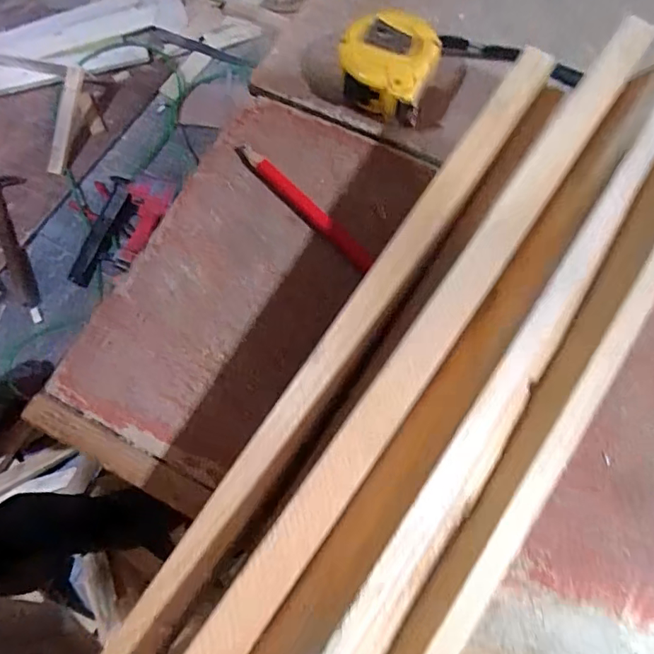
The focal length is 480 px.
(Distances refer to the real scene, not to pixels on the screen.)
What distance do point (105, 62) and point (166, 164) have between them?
0.449 m

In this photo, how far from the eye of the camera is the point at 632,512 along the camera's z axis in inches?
9.79

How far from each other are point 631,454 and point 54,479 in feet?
3.570

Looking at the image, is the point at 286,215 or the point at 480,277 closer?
the point at 480,277

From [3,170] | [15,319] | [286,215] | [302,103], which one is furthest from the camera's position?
[3,170]

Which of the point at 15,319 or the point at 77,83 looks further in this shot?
the point at 77,83

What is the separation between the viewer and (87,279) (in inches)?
46.96

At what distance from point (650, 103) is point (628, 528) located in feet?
0.741

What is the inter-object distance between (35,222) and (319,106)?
3.946 ft

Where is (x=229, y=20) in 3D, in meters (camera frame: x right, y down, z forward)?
(-0.307, -0.965, 1.504)

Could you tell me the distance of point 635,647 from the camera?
9.02 inches

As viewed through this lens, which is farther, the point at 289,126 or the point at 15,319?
the point at 15,319

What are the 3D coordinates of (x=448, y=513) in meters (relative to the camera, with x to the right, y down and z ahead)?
(0.053, 0.082, 0.210)

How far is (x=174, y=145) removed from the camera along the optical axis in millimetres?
1332

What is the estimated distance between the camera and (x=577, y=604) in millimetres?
235

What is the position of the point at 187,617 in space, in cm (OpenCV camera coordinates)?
(-6.0, 12.5, 20.6)

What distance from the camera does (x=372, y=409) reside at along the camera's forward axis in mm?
211

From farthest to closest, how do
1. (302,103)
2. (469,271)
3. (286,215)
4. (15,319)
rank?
(15,319), (302,103), (286,215), (469,271)

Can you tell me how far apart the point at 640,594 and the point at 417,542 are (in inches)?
5.09

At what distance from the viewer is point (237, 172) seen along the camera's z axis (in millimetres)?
323

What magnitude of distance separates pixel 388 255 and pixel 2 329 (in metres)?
1.218

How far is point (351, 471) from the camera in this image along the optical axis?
0.674ft

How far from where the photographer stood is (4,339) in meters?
1.141
